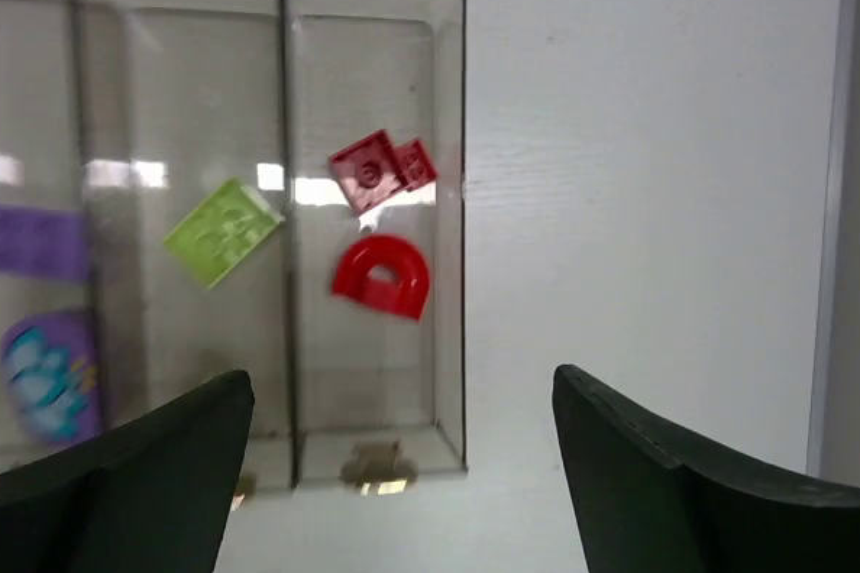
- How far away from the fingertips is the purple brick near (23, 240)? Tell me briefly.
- roughly 214 millimetres
